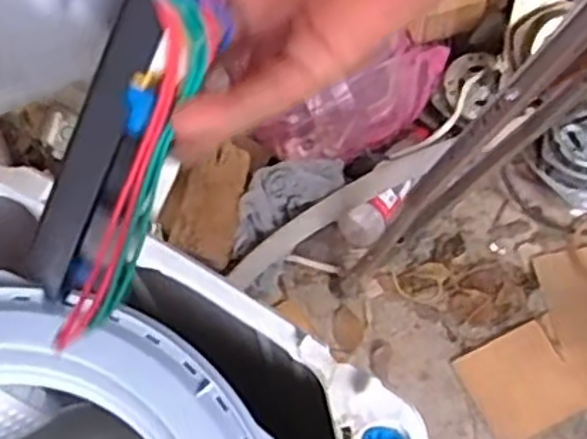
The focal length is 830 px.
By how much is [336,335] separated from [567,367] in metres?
0.331

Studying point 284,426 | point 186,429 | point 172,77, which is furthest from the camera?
point 284,426

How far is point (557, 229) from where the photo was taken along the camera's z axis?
126.2cm

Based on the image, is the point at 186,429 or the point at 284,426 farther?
the point at 284,426

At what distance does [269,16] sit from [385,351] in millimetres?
901

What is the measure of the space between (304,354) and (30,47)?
0.243 meters

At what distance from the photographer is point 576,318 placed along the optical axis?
1206 millimetres

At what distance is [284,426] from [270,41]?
872mm

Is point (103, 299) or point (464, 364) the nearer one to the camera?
point (103, 299)

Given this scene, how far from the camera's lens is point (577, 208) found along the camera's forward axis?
126.9 centimetres

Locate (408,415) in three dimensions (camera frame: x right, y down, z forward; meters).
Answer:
(0.070, 0.119, 0.501)

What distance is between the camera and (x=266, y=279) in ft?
3.989

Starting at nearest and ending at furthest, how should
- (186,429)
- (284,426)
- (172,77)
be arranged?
(172,77)
(186,429)
(284,426)

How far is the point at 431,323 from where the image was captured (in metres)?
1.208

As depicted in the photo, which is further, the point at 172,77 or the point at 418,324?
the point at 418,324

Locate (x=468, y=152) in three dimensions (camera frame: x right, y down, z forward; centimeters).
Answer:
(25.6, -9.7, 124.1)

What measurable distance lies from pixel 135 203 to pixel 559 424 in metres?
1.007

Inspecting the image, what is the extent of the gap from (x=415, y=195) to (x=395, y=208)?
0.034 metres

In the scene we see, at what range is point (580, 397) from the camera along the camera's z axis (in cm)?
116.2

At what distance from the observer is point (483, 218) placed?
1274mm

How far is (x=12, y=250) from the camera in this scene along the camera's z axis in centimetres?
67.2

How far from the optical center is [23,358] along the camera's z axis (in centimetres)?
56.1

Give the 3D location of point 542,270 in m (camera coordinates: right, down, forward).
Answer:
(0.367, 0.077, 1.238)
